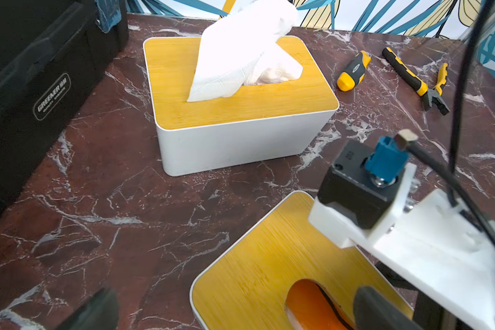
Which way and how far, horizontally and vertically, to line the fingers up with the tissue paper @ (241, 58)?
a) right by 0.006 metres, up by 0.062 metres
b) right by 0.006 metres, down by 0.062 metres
a) right by 0.006 metres, up by 0.062 metres

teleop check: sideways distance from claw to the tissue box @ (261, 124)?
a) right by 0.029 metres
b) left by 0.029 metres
a) right by 0.029 metres

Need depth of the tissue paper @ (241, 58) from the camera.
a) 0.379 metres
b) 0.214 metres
b) 0.214 metres

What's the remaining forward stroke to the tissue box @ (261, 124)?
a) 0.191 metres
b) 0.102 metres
a) 0.191 metres

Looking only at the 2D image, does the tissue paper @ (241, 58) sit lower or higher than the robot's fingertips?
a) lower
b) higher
b) higher

